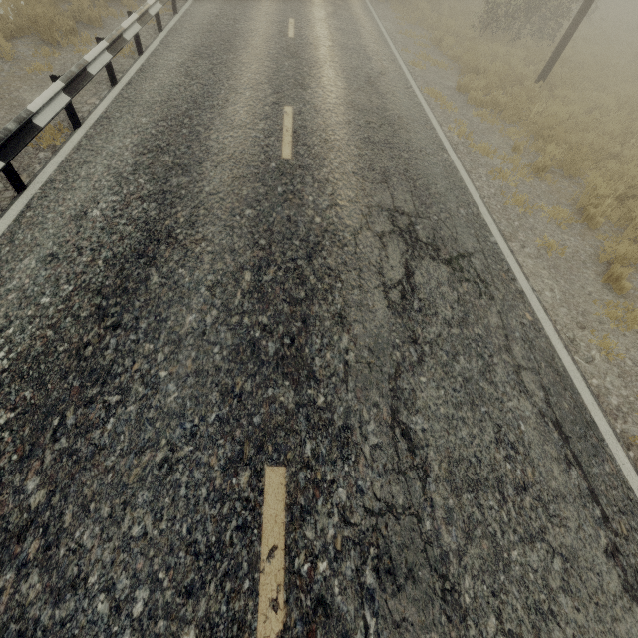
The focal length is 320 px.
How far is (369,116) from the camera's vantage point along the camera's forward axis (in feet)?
24.4

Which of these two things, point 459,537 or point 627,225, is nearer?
point 459,537

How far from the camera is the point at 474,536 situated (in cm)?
268

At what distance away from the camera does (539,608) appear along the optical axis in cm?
247

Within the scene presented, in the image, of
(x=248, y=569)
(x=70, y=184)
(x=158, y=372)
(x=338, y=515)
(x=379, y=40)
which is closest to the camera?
(x=248, y=569)

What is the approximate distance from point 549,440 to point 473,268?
98.0 inches

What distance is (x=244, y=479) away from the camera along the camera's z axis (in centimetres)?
268

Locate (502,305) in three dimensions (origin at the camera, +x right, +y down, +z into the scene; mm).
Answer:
(2554, -187, 4430)

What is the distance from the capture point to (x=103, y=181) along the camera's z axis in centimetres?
483

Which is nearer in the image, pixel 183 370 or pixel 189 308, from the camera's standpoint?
pixel 183 370

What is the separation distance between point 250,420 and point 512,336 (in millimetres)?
3417

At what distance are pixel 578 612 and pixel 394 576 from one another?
1497 mm

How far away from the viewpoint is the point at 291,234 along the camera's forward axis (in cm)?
457

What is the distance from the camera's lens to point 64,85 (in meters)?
5.00

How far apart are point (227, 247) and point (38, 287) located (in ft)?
7.02

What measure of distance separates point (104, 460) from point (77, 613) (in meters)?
0.96

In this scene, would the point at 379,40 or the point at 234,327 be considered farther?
the point at 379,40

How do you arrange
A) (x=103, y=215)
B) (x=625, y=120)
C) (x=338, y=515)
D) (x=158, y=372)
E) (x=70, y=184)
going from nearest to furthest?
(x=338, y=515) → (x=158, y=372) → (x=103, y=215) → (x=70, y=184) → (x=625, y=120)

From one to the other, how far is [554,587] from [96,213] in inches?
252

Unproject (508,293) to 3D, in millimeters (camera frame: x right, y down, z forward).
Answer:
(2744, -367, 4609)

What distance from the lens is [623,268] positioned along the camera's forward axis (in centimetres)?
516

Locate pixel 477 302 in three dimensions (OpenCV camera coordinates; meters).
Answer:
(2.16, -0.23, 4.37)

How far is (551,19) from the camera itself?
14242 mm
